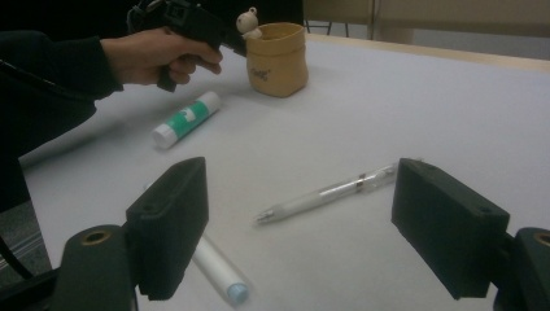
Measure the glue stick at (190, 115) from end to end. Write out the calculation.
Actual size ≈ 9.9 cm
Edges: (155, 142), (218, 96)
Size in the image = √((218 - 155)² + (142 - 96)²) = 78 px
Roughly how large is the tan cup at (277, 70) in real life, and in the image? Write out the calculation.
Actual size ≈ 10.4 cm
Edges: (277, 23), (277, 96)
Size in the image = 96 - 23 = 73 px
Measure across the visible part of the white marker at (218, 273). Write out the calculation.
Actual size ≈ 1.6 cm
Edges: (209, 281), (228, 265)
Size in the image = √((228 - 209)² + (281 - 265)²) = 25 px
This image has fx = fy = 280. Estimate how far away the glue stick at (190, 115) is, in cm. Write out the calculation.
Distance from the camera = focal length · actual size / size in the image = 280 · 9.9 / 78 = 35.5 cm
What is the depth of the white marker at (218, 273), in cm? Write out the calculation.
Distance from the camera = focal length · actual size / size in the image = 280 · 1.6 / 25 = 17.9 cm
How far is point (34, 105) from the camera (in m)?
0.289
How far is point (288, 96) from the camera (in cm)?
38.0
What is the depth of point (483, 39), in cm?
160.8
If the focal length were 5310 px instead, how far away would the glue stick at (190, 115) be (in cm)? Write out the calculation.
Distance from the camera = focal length · actual size / size in the image = 5310 · 9.9 / 78 = 674.0 cm
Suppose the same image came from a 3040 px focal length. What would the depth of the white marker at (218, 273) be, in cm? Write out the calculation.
Distance from the camera = focal length · actual size / size in the image = 3040 · 1.6 / 25 = 194.6 cm
